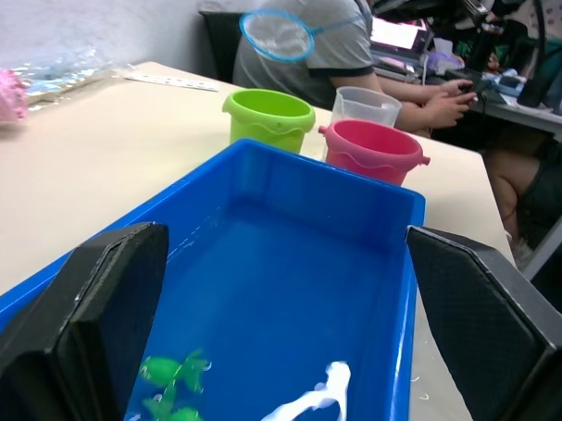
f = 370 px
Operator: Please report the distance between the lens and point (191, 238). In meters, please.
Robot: 0.332 meters or so.
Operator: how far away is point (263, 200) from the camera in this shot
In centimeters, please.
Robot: The depth is 40.0 centimeters.
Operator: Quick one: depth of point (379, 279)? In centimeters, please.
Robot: Looks like 34.1 centimeters.
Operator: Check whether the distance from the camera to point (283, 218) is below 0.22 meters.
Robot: nope
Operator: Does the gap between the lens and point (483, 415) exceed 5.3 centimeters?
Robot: yep
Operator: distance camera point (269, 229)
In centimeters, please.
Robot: About 38.2 centimeters from the camera.
